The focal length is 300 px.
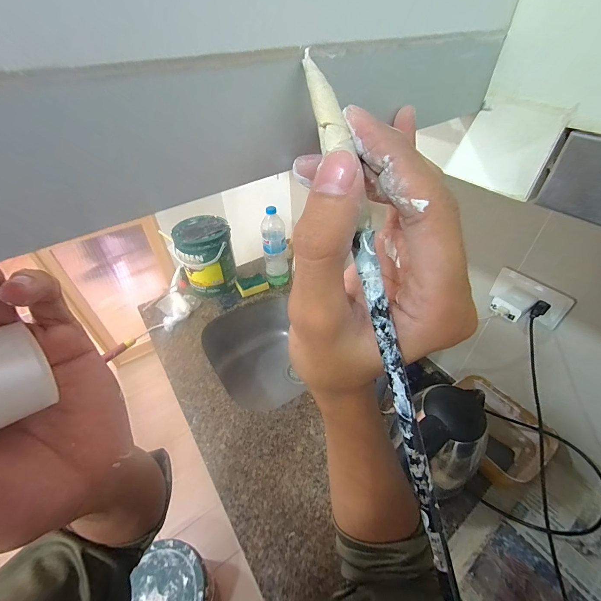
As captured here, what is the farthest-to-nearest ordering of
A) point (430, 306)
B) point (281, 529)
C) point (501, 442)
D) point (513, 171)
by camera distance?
1. point (501, 442)
2. point (281, 529)
3. point (513, 171)
4. point (430, 306)

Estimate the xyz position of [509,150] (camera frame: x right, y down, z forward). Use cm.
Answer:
(13.0, -9.3, 18.4)

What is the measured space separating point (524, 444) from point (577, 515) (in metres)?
0.129

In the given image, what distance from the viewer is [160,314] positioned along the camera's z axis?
977 mm

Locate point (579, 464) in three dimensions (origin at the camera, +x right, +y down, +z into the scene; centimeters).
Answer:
(51.3, 30.1, 53.4)

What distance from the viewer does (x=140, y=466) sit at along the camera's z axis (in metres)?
0.186

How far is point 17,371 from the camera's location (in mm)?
110

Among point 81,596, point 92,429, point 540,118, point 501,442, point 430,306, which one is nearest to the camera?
point 430,306

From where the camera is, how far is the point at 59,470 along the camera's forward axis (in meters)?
0.129

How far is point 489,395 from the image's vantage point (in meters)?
0.682

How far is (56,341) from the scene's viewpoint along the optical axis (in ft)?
0.463

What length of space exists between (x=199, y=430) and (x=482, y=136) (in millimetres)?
732

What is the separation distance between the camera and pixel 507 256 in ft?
2.145

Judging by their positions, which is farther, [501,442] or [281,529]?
[501,442]

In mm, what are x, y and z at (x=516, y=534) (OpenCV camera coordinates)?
(375, 406, 504)

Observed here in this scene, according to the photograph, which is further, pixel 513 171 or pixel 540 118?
pixel 513 171

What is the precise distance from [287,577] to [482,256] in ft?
2.466

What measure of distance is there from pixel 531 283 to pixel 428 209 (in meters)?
0.543

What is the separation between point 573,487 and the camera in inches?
21.06

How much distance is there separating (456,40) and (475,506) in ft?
2.282

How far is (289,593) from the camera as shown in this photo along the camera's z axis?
482 mm

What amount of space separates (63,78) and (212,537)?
170.1 cm

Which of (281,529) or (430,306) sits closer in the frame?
(430,306)
